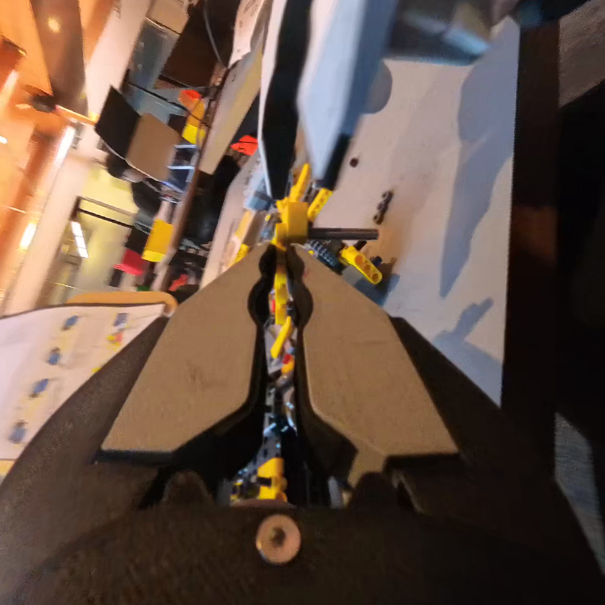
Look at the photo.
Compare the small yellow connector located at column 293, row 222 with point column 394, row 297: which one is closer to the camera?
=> the small yellow connector located at column 293, row 222
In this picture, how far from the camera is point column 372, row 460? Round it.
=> roughly 7 cm
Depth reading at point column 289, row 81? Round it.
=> roughly 15 cm
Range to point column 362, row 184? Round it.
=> roughly 29 cm
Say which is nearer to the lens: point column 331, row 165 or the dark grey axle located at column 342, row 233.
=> point column 331, row 165
